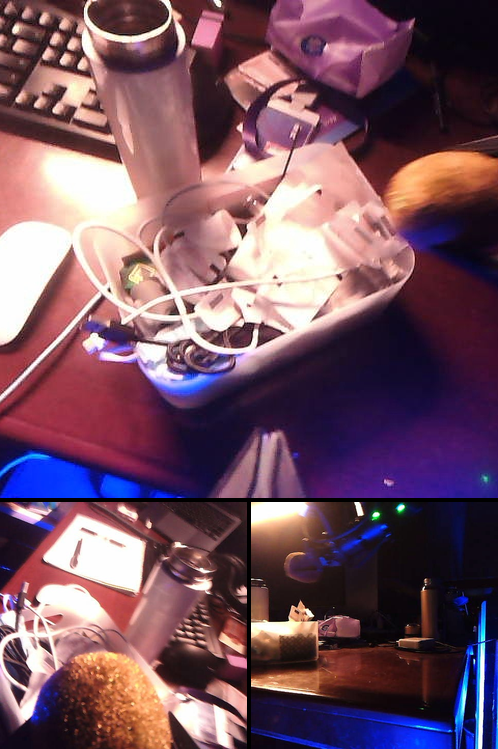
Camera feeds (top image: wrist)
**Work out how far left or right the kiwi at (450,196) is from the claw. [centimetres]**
right: 7.5 centimetres

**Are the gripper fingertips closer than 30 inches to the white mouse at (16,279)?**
yep

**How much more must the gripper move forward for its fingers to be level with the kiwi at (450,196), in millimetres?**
154 millimetres

